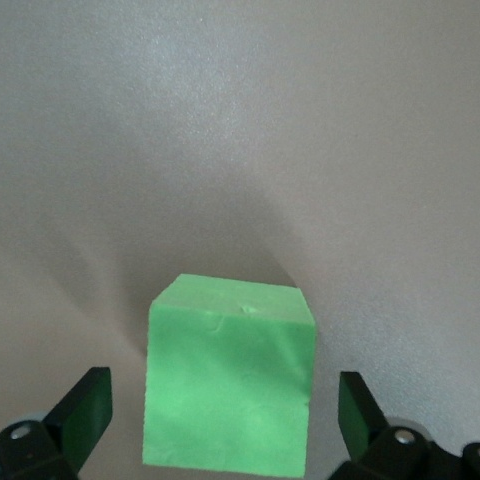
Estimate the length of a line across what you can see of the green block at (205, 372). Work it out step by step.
Physical size ≈ 5.8 cm
Edges: (147, 368), (311, 382)
Apparent size = sqrt((311 - 147)^2 + (382 - 368)^2) = 165 px
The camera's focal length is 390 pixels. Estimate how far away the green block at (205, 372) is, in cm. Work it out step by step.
Distance from the camera = focal length * physical size / apparent size = 390 * 5.8 / 165 = 13.7 cm
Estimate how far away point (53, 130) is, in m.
0.186
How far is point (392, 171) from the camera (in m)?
0.189
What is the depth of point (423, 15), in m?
0.181
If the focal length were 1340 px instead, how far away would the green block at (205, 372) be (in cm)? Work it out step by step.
Distance from the camera = focal length * physical size / apparent size = 1340 * 5.8 / 165 = 47.1 cm
